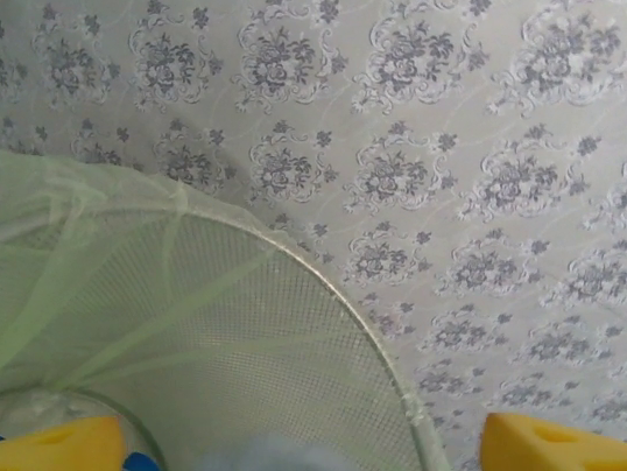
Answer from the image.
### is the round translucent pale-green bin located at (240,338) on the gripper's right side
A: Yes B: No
B

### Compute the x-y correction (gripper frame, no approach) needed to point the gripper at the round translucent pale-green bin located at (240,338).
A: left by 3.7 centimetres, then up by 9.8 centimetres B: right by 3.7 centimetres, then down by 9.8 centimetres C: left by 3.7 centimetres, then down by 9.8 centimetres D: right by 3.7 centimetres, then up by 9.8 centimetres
C

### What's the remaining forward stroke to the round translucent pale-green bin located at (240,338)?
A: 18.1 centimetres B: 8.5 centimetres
A

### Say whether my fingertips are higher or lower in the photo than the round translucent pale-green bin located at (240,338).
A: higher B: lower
B

